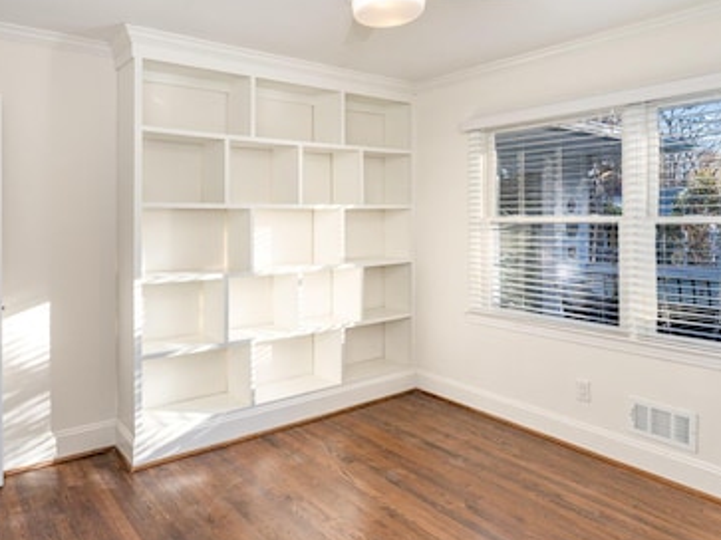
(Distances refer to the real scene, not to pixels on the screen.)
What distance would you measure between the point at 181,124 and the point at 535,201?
234 cm

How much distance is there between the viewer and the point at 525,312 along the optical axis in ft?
12.8

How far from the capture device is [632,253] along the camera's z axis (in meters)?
3.40

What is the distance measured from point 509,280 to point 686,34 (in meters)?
1.71

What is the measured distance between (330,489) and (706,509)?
5.79 ft

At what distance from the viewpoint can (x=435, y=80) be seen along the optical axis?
13.5ft

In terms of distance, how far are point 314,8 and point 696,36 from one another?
76.2 inches

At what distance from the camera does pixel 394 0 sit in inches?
66.1

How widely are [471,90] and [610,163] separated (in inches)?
41.5

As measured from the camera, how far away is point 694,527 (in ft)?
9.39

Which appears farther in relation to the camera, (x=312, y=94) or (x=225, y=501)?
(x=312, y=94)

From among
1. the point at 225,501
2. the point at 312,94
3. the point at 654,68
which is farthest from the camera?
the point at 312,94

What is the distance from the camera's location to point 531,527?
2725 millimetres

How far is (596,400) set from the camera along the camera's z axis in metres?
3.55

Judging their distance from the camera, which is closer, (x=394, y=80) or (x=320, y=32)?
(x=320, y=32)

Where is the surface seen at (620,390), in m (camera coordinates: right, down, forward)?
(1.40, 0.65, 3.46)

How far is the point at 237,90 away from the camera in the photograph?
3359 millimetres

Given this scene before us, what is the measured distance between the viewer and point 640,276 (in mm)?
3393

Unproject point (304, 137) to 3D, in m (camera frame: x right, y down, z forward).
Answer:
(-0.43, -0.98, 3.94)

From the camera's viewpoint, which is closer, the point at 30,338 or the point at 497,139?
the point at 30,338

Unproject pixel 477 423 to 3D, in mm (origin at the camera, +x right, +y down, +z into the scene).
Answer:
(719, 995, 3907)

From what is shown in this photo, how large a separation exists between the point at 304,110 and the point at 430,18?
51.1 inches

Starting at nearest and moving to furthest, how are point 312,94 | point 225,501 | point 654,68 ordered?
point 225,501 → point 654,68 → point 312,94
